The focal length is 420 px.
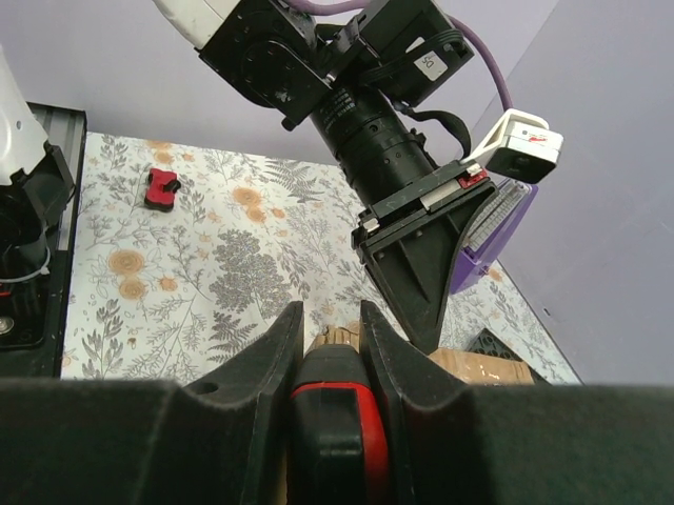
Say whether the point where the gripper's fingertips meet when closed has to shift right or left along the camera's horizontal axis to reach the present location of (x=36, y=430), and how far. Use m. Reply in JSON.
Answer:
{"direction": "left", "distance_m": 0.022}

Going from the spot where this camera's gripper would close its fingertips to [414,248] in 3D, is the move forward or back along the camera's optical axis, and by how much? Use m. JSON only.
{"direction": "forward", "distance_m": 0.126}

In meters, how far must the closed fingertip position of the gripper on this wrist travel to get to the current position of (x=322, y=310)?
0.41

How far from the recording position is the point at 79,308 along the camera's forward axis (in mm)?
431

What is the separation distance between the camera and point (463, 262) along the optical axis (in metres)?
0.65

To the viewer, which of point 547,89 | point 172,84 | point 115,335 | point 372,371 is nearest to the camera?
point 372,371

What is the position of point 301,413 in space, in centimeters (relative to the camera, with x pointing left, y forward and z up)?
(0.6, 7.2, -2.7)

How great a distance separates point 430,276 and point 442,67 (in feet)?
0.45

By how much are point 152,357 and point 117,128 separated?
427 mm

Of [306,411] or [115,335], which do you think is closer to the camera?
[306,411]

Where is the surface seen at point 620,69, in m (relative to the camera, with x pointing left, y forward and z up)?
(-0.451, 0.650, 0.298)

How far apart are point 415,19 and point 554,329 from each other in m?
0.64

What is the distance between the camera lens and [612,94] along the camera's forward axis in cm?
66.0

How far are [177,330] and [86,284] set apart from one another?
0.11 m

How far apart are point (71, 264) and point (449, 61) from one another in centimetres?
44.1

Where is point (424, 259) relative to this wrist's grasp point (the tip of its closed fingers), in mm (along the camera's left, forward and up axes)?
(-60, 127, 18)

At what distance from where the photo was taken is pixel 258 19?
241 millimetres

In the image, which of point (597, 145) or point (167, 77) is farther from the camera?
point (597, 145)

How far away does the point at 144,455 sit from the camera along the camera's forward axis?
1.38 inches

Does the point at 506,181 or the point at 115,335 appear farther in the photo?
the point at 506,181

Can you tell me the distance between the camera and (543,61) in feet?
2.51

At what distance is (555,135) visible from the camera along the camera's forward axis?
0.28 metres

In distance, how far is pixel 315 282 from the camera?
0.58 metres

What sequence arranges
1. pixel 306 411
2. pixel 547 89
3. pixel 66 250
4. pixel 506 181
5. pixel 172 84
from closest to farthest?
1. pixel 306 411
2. pixel 66 250
3. pixel 506 181
4. pixel 172 84
5. pixel 547 89

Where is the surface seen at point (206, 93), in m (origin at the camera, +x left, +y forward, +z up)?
(0.212, 0.668, 0.267)

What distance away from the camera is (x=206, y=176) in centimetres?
65.0

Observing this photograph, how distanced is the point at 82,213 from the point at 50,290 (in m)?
0.13
